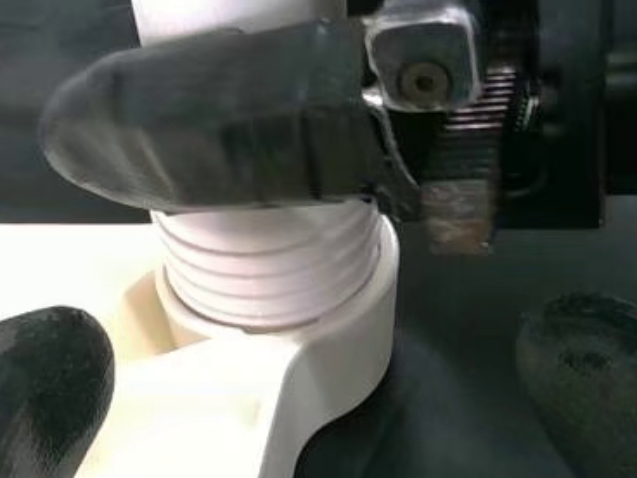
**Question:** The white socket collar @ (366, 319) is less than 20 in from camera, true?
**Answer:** yes

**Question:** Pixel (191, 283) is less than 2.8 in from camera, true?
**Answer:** no

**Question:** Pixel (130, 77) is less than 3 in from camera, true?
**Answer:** no

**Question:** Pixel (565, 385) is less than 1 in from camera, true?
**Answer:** no

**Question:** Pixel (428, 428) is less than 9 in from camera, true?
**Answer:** yes

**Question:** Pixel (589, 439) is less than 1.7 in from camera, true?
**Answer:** no

